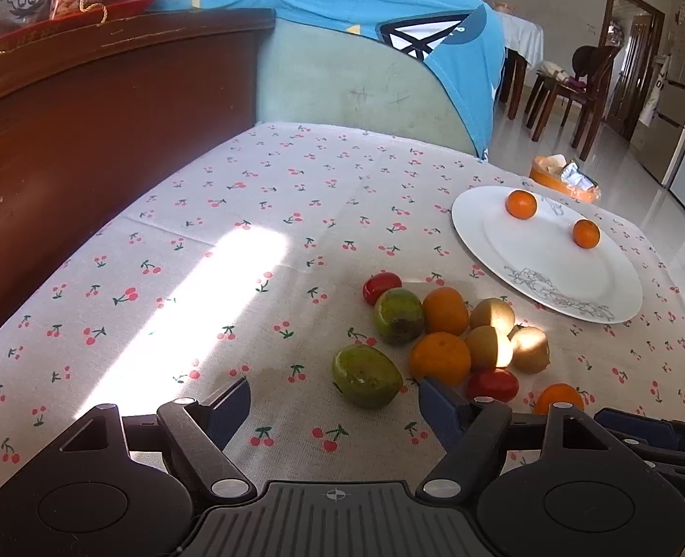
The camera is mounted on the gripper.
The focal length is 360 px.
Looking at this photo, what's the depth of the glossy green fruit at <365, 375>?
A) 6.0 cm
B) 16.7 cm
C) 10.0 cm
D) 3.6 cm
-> B) 16.7 cm
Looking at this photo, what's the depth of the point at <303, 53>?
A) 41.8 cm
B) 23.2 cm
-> A) 41.8 cm
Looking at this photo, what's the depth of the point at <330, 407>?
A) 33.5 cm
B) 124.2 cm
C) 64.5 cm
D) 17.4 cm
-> D) 17.4 cm
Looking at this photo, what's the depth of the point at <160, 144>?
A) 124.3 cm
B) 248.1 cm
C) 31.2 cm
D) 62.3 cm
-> C) 31.2 cm
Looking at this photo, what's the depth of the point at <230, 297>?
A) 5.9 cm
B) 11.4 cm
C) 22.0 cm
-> C) 22.0 cm
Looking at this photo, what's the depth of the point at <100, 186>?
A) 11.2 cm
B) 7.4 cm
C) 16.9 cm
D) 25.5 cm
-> D) 25.5 cm
